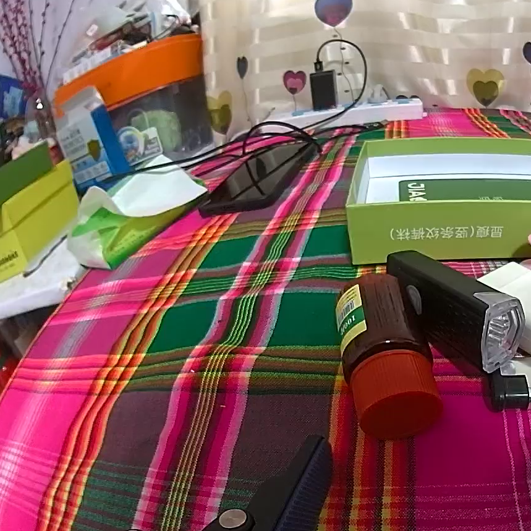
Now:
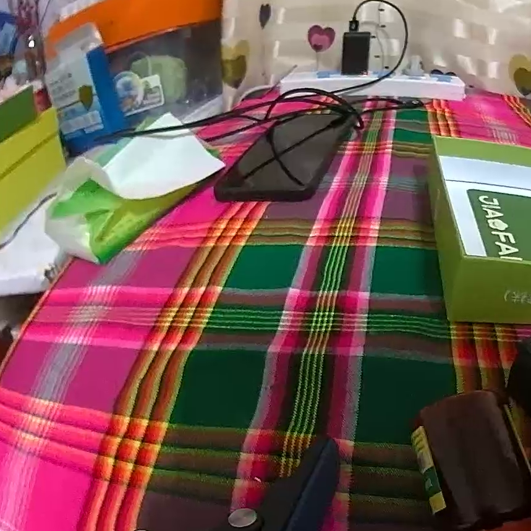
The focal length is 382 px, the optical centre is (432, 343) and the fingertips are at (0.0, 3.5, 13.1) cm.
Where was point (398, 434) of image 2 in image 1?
[301, 339]
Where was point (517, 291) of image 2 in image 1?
[400, 229]
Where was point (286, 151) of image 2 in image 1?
[263, 178]
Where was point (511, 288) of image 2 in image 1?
[395, 227]
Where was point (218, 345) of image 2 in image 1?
[187, 301]
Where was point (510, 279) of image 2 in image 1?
[393, 219]
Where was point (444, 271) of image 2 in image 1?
[349, 229]
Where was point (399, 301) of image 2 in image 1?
[322, 259]
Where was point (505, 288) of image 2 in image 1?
[390, 227]
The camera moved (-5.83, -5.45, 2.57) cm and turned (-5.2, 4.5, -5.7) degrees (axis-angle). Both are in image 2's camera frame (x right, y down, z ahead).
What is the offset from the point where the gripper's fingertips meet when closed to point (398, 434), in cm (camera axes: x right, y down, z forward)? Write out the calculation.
Same point in image 1: (301, 339)
Lens distortion: small
With the camera's turn undone = (301, 339) rotated by (5.2, -4.5, 5.7) degrees = (268, 289)
Parallax in y = 289 - 434 = -145 px
Pixels from centre = 289 - 343 = -54 px
Depth = (focal length * move down - pixels from centre * move ahead) / parallax = (382 * (-5.45) - (-54) * 2.57) / (-145) = (-2081.9 - (-138.78)) / (-145) = -1943.12 / (-145) = 13.4 cm
Right of the camera = (x - centre x) * depth / focal length = (398 - 432) * 13.4 / 382 = -1.2 cm
Down from the camera = (y - centre y) * depth / focal length = (434 - 343) * 13.4 / 382 = 3.2 cm
Offset = (right, down, depth) - fingertips = (-1.2, 3.2, 13.4) - (0.0, 3.5, 13.1) = (-1.2, -0.3, 0.3) cm
Between the fingers? yes
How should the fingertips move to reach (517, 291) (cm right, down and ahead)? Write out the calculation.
Same point in image 1: (400, 229)
Lens distortion: small
With the camera's turn undone = (400, 229) rotated by (5.2, -4.5, 5.7) degrees = (382, 185)
Parallax in x = 382 - 517 = -135 px
Pixels from centre = 382 - 432 = -50 px
Depth = (focal length * move right - pixels from centre * move ahead) / parallax = (382 * (-5.83) - (-50) * 2.57) / (-135) = (-2227.06 - (-128.5)) / (-135) = -2098.56 / (-135) = 15.5 cm
Right of the camera = (x - centre x) * depth / focal length = (517 - 432) * 15.5 / 382 = 3.4 cm
Down from the camera = (y - centre y) * depth / focal length = (291 - 343) * 15.5 / 382 = -2.1 cm
Offset = (right, down, depth) - fingertips = (3.4, -2.1, 15.5) - (0.0, 3.5, 13.1) = (3.4, -5.6, 2.4) cm
Between the fingers? no
